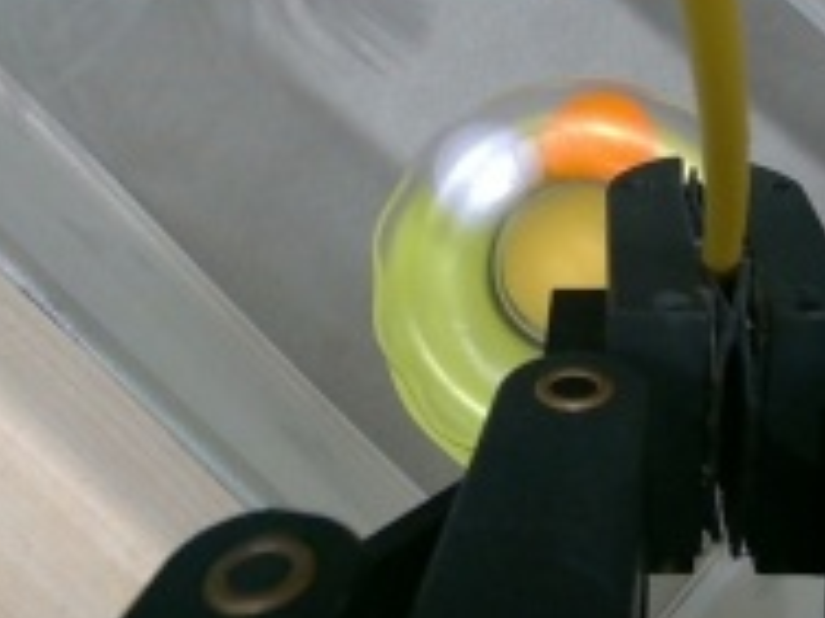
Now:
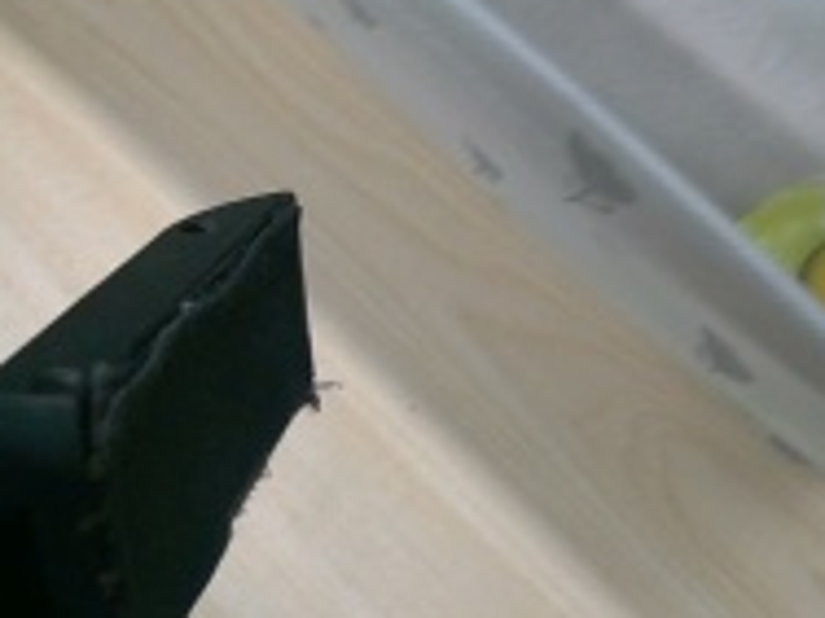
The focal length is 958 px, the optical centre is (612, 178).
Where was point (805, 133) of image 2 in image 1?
hidden
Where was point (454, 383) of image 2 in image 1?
hidden
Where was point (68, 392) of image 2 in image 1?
on the gripper
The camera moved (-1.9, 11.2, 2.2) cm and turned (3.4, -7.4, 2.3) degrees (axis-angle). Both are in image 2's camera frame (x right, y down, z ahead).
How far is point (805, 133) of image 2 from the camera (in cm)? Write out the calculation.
Match in image 1: hidden, so can't triangulate
Depth ≈ 37.1 cm
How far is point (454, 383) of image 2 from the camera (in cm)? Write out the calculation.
Match in image 1: hidden, so can't triangulate
Depth ≈ 35.4 cm
